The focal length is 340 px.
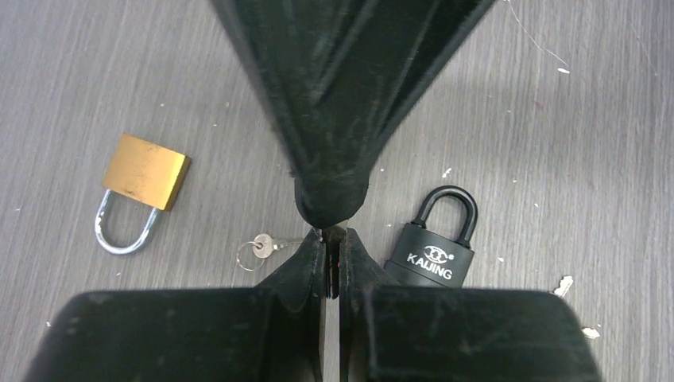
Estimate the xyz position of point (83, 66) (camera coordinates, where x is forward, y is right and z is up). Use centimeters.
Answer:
(33.4, -25.0, 12.3)

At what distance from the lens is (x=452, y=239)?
26.4 centimetres

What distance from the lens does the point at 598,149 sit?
260 mm

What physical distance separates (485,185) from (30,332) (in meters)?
0.406

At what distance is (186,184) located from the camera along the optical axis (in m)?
0.300

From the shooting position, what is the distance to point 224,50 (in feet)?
1.037

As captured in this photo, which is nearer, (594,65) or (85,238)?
(594,65)

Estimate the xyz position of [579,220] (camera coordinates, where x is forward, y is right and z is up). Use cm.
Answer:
(25.4, 18.1, -2.2)

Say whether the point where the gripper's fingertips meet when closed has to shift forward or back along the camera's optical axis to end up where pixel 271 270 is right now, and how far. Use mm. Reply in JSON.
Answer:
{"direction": "forward", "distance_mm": 130}

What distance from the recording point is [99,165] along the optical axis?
31.5 centimetres

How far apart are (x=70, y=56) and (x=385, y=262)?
1.196ft

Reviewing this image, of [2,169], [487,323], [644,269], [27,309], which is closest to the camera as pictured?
[487,323]

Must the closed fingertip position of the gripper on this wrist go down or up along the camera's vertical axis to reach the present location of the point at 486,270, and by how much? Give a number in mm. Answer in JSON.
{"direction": "down", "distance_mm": 41}

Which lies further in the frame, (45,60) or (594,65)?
(45,60)

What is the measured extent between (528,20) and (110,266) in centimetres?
41.4

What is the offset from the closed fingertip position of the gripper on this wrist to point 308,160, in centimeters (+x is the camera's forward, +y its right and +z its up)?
(-6.9, -0.3, 2.6)

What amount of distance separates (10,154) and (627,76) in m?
0.550

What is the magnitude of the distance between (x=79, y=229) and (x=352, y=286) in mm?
327

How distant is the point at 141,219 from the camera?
0.986 ft

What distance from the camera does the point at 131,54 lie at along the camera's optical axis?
329mm

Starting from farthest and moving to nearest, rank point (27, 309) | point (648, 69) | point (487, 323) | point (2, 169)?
point (2, 169) > point (27, 309) > point (648, 69) > point (487, 323)

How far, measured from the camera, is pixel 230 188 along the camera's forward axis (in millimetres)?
294

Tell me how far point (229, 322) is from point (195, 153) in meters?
0.298

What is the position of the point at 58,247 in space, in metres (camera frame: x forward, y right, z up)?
(0.307, -0.252, -0.051)

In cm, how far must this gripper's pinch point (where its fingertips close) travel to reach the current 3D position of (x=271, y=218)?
14.6

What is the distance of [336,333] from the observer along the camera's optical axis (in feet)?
0.869

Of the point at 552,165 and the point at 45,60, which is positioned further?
the point at 45,60
